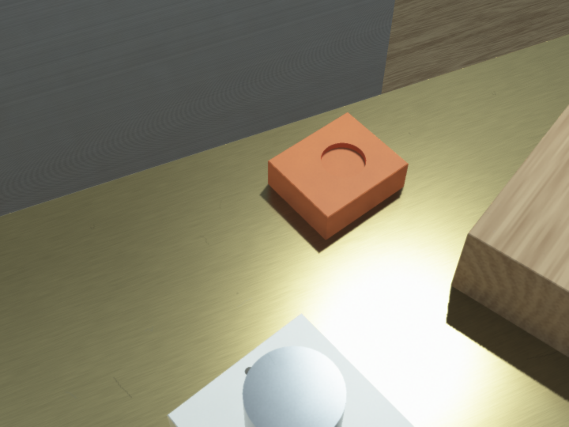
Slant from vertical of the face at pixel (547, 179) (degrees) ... 90°
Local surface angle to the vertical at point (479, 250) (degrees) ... 0°
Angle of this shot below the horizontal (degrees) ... 53°
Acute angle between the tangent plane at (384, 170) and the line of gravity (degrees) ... 90°
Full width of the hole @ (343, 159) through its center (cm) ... 2.8 centimeters
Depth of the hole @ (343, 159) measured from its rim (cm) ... 0.4 centimeters
